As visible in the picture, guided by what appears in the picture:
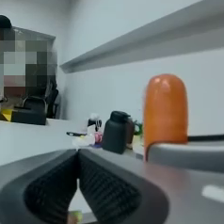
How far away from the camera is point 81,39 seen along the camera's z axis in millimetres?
1616

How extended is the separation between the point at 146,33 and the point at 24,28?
8.356ft

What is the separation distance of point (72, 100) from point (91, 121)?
1.262 metres

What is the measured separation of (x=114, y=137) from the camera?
0.728 meters

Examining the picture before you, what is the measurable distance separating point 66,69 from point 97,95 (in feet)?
4.723

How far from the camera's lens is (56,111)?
255.6 cm

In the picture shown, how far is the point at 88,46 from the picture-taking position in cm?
141.4

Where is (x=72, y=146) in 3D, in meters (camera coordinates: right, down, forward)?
(-0.198, 0.183, 0.722)

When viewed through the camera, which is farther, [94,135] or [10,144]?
[94,135]

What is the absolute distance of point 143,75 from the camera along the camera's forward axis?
0.963 metres

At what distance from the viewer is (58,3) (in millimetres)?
2348

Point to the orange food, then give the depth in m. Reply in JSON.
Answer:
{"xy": [166, 108], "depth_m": 0.144}

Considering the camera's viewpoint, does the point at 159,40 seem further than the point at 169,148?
Yes

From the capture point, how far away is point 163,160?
0.420ft

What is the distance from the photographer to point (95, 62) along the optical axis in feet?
5.176

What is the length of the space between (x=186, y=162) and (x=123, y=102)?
3.337ft

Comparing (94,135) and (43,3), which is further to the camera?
(43,3)

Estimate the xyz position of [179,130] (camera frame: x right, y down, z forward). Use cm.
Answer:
(6.5, 1.9, 14.2)
